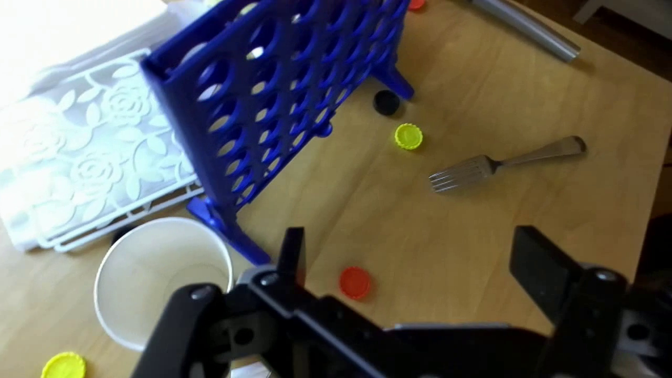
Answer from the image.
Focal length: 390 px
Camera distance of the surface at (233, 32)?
around 17.6 centimeters
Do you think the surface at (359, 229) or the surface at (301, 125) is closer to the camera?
the surface at (301, 125)
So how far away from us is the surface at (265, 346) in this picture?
around 11.6 centimeters
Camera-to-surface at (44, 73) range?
around 36.9 centimeters
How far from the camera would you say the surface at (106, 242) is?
around 37.0 centimeters
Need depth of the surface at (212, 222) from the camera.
around 35.4 centimeters
